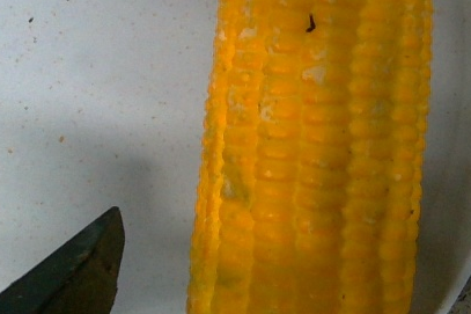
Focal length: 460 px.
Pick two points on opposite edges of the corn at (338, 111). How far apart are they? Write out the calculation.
Physical size ≈ 4.3 cm
Edge pixels: (207, 101), (424, 118)
Apparent size = sqrt((424 - 207)^2 + (118 - 101)^2) = 218 px
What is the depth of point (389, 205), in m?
0.085
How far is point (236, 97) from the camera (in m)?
0.087
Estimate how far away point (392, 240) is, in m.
0.085
